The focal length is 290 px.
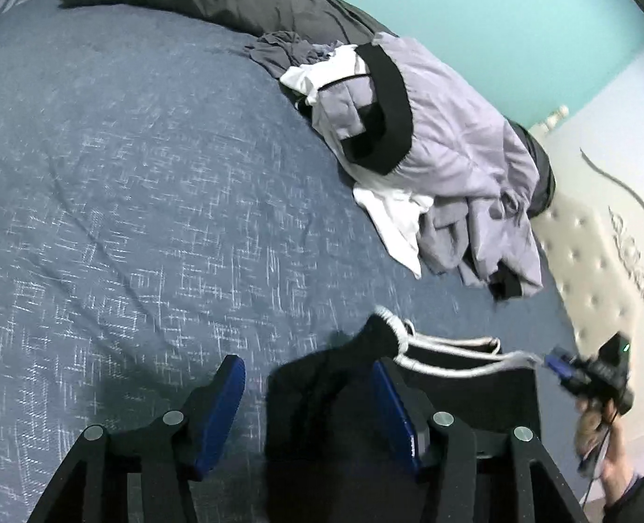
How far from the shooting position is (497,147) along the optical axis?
1.199ft

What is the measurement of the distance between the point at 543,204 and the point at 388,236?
1.007 meters

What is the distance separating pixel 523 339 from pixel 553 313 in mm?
397

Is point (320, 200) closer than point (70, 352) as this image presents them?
No

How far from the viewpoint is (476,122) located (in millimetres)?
327

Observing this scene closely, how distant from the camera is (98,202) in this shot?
0.508 feet

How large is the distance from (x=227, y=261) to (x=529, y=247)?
499 mm

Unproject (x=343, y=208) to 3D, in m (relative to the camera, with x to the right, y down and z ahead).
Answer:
(0.024, -0.058, 0.313)

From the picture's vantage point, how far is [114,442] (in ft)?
0.176

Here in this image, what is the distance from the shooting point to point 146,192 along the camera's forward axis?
0.599ft

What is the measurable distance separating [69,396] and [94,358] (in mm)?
27

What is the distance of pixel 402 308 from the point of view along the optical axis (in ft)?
0.935

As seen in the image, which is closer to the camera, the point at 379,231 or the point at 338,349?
the point at 338,349

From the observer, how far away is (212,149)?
0.243 metres

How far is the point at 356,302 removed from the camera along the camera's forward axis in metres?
0.250

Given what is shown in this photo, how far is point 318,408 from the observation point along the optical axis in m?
0.167

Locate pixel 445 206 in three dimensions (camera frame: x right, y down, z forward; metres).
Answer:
(0.168, -0.077, 0.366)

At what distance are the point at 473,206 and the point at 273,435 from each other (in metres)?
0.396

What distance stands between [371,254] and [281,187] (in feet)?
0.369

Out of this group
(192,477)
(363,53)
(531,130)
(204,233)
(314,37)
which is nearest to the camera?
(192,477)

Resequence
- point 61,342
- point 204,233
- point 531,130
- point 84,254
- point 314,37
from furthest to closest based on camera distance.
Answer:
point 531,130 → point 314,37 → point 204,233 → point 84,254 → point 61,342

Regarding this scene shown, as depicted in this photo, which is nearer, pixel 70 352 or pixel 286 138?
pixel 70 352

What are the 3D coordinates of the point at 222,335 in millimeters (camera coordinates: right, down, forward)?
(-61, 45, 168)
